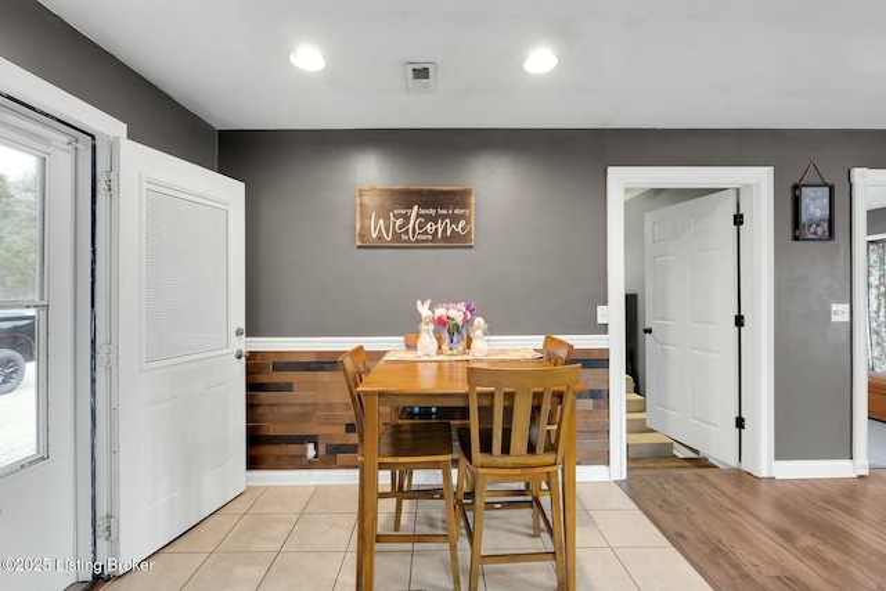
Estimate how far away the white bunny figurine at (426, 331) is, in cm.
248.2
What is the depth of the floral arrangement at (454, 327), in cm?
245.3
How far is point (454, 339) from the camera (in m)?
2.484
